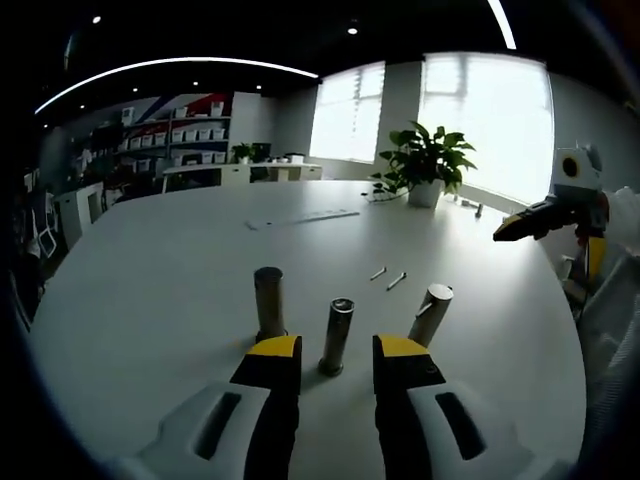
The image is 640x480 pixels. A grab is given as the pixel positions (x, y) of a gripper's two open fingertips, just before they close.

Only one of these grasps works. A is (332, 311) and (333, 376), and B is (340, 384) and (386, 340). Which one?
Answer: A

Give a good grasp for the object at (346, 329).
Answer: [[309, 335], [363, 344]]

